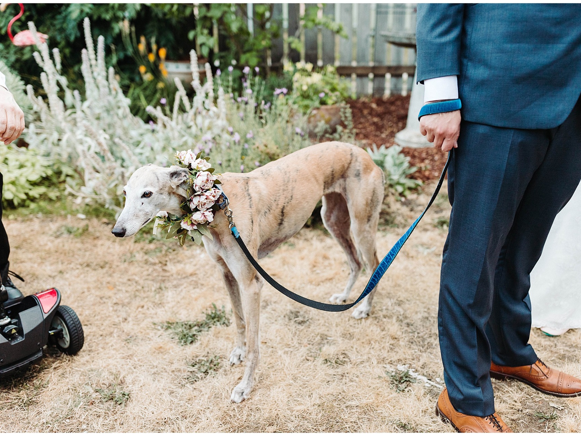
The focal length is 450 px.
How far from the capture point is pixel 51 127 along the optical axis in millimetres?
4882

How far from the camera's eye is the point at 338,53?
7441mm

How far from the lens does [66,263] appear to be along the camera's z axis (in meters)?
3.99

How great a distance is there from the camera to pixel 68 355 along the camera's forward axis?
279cm

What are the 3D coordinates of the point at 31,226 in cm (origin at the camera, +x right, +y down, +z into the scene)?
(-266, 9, 465)

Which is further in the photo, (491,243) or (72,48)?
(72,48)

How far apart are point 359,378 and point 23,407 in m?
1.83

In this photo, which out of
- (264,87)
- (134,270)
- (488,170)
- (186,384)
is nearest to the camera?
(488,170)

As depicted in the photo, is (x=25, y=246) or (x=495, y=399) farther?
(x=25, y=246)

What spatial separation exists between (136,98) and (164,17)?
4.31ft

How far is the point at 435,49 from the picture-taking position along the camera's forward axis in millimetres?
1652

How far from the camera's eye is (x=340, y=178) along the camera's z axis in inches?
109

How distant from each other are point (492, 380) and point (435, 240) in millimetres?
1869

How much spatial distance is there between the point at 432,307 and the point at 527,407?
3.30ft

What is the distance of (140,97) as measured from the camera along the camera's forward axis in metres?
6.25

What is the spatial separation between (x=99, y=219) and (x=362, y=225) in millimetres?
3125

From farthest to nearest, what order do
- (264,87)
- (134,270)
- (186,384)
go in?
(264,87) > (134,270) > (186,384)

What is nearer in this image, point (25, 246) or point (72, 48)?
point (25, 246)

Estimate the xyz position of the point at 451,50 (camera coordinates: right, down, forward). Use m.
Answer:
(0.59, -0.61, 1.63)

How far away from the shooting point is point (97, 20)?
639 centimetres

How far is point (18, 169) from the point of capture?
504cm

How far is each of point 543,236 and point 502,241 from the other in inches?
9.9

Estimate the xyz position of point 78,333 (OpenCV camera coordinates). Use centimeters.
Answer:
(-127, 69, 271)
